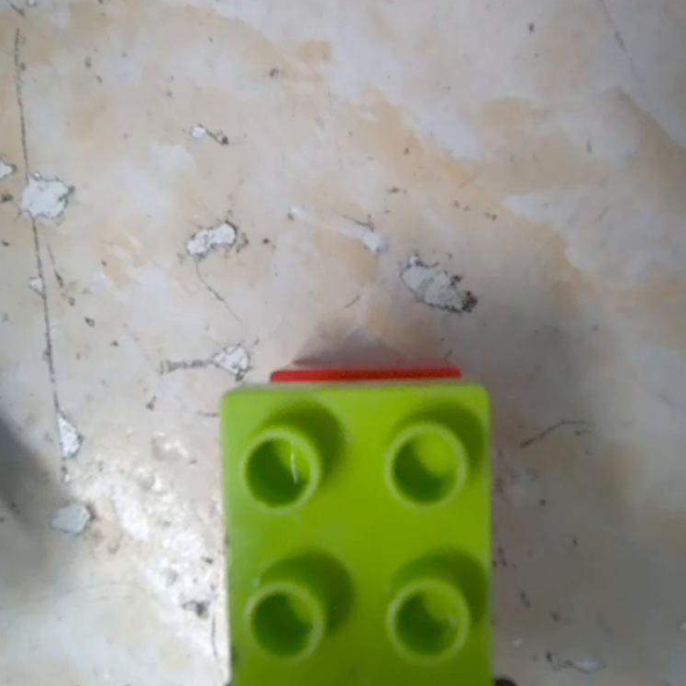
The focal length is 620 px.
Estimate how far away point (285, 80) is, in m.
0.115
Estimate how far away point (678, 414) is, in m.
0.116
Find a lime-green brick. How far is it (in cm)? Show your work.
Location: (357, 467)
Edges: (232, 659), (490, 653)
Span in the image = √((490 − 232)² + (659 − 653)²) = 258 px
Actual span ≈ 3.1 cm
Distance = focal length × actual span / span in the image = 620 × 3.1 / 258 = 7.4 cm
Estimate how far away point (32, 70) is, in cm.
11.6
